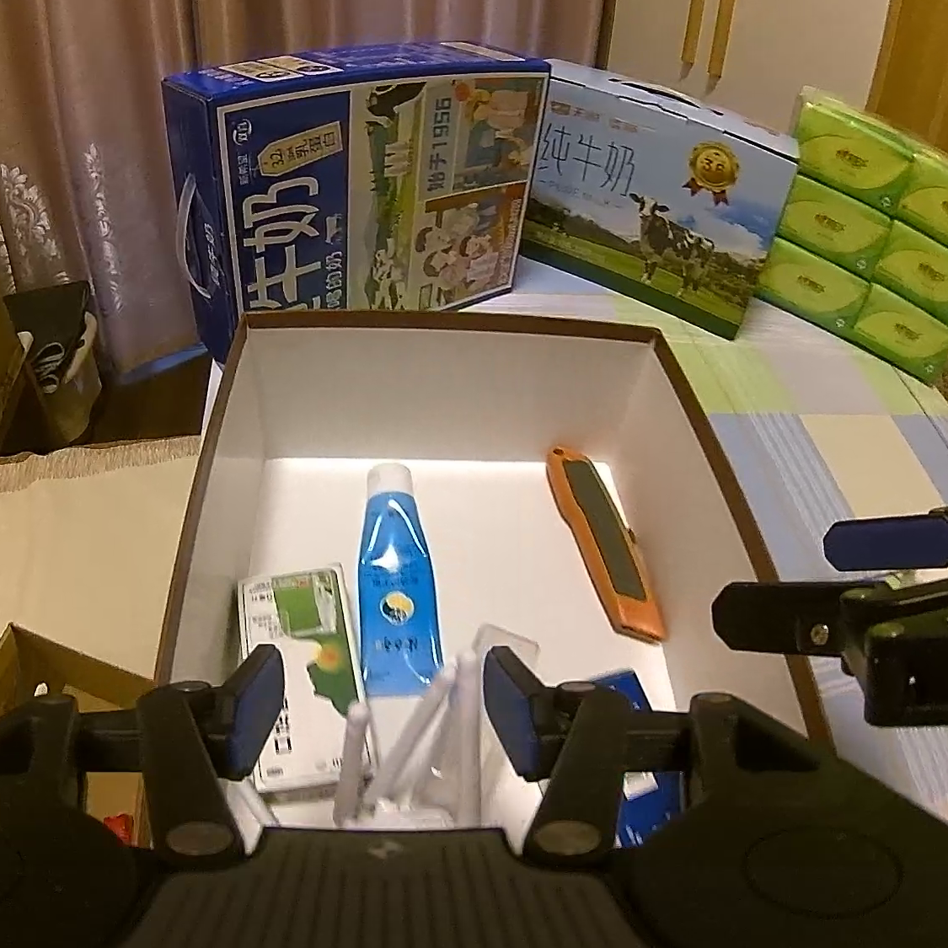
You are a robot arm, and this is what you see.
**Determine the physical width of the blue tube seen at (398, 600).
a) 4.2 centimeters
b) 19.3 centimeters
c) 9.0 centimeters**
a

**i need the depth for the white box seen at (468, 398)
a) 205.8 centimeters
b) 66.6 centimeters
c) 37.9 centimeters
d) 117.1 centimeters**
c

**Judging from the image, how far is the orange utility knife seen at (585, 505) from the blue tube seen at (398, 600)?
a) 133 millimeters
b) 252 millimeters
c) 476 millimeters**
a

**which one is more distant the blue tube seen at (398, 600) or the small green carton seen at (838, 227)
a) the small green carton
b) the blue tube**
a

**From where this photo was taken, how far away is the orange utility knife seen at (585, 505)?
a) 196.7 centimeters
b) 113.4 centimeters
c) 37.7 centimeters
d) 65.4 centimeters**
c

